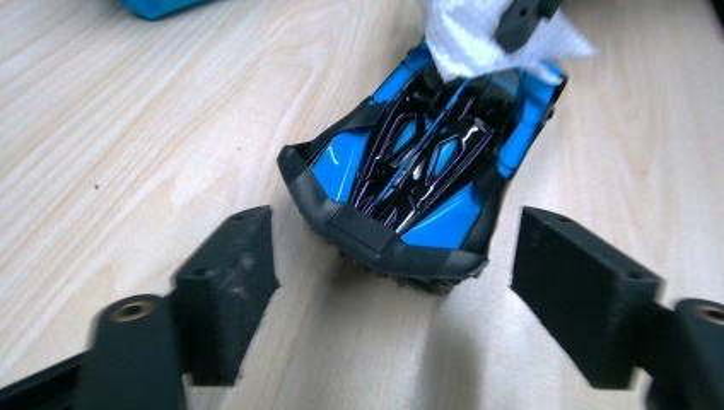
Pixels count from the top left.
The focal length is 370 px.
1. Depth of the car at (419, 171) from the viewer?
12.0 centimeters
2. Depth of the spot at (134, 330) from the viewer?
5.7 centimeters
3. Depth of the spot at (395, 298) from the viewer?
12.6 centimeters
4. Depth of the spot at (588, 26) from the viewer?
22.7 centimeters
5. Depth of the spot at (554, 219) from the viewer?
8.7 centimeters
